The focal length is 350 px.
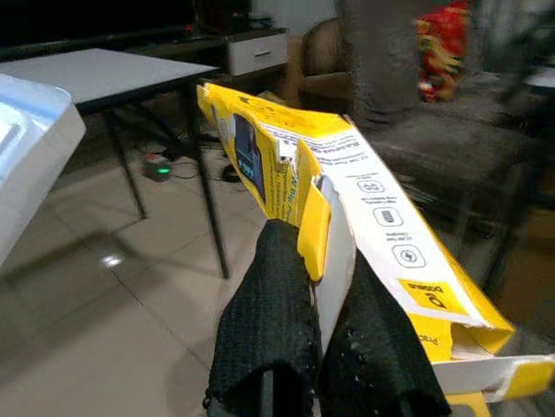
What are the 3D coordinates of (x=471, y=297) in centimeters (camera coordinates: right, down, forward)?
(6.0, 2.9, 10.8)

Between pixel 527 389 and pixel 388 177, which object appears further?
pixel 388 177

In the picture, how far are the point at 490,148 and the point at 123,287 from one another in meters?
1.22

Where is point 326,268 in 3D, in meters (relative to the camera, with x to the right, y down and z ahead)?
(0.010, 0.013, 0.068)

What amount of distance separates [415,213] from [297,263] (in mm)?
86

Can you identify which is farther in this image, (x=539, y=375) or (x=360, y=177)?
(x=360, y=177)

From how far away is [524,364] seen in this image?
0.271 ft

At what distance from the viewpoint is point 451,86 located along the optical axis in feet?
4.53

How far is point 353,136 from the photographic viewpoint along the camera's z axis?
0.17 m

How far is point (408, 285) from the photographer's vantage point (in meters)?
0.11

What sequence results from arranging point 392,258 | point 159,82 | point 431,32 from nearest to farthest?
point 392,258 → point 159,82 → point 431,32

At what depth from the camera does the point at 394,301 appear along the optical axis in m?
0.06

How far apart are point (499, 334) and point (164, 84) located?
33.63 inches

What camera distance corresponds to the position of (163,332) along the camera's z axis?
103.1 centimetres

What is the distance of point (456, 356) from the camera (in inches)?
3.53

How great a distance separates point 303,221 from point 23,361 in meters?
1.23

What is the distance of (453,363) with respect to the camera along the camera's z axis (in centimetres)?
7.8

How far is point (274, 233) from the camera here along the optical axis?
0.08 m

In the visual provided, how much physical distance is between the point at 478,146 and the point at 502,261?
369mm

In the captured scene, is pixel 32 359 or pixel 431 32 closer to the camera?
pixel 32 359

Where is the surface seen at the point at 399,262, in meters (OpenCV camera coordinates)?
(0.041, 0.020, 0.117)

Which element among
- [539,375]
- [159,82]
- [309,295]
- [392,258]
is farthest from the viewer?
[159,82]

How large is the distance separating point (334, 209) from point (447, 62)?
154.2 centimetres
